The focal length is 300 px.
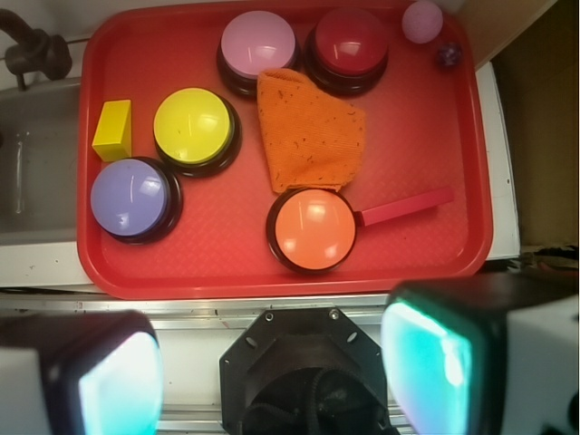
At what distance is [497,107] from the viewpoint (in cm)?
32.4

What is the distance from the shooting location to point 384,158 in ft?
0.997

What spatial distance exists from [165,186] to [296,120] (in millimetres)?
133

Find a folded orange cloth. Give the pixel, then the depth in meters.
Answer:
(308, 132), 0.269 meters

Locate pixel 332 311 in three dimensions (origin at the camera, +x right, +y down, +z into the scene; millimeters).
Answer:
(52, 82, 272)

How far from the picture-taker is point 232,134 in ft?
0.905

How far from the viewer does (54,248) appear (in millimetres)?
300

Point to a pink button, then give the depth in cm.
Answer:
[257, 43], 27.6 cm

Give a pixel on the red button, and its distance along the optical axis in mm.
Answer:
[351, 41], 280 mm

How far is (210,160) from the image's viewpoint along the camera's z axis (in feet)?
0.892

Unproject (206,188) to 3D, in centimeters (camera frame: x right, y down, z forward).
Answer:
(-6.8, -3.3, 29.5)

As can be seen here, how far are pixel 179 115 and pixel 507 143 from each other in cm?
35.7

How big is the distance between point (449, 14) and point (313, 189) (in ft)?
0.833

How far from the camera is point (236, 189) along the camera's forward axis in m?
0.296

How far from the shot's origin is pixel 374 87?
30.8 cm

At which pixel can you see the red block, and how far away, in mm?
(404,207), 275 mm

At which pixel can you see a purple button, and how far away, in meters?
(130, 196), 0.263 meters

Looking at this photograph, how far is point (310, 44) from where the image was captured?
288 mm

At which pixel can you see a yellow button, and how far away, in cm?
(194,126), 26.5 cm

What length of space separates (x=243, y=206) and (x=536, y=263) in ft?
1.049
